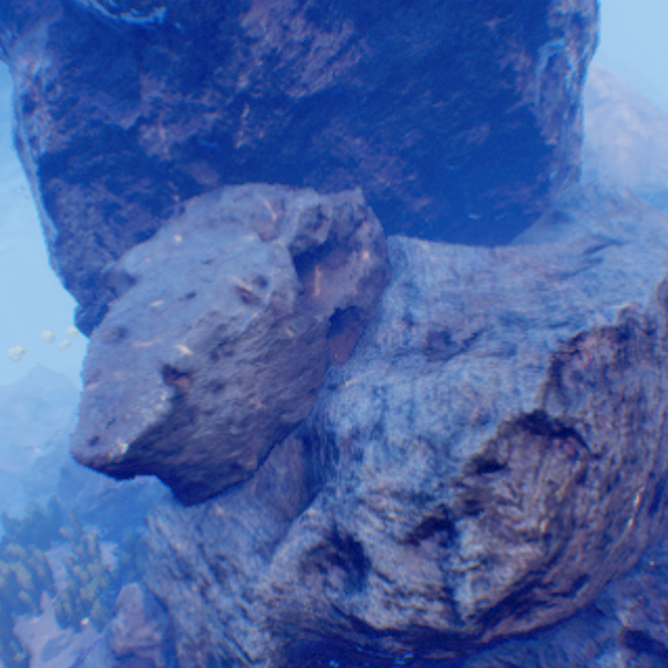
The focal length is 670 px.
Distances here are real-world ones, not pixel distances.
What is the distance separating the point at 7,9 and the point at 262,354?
15.1 ft

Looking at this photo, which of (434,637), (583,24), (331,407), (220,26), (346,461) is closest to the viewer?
(434,637)

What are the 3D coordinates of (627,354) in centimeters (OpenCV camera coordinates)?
(229, 17, 520)

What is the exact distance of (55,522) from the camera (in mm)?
11405

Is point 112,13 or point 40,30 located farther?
point 40,30

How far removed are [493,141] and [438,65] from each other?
4.04 ft

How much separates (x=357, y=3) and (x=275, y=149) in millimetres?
1683

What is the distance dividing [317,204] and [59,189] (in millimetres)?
2934

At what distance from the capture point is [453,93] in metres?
7.42

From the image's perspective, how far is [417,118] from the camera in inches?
301

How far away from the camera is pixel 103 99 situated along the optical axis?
22.4 feet

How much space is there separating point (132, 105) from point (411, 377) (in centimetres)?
402

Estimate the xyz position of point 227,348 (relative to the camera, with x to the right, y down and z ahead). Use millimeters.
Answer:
(-915, 136, 5780)

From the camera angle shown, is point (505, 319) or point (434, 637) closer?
point (434, 637)

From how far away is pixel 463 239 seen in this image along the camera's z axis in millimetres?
9669

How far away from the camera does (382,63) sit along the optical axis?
7.14m

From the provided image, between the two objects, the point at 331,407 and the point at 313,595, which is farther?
the point at 331,407

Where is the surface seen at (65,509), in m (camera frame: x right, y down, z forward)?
(-5.47, 3.62, 13.64)

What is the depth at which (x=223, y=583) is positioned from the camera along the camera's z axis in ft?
17.2

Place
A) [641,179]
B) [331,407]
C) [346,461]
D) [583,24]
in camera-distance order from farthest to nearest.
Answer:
[641,179], [583,24], [331,407], [346,461]

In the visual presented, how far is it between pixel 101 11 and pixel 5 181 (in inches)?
1300

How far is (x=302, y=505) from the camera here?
5492mm

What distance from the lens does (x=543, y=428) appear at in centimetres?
465
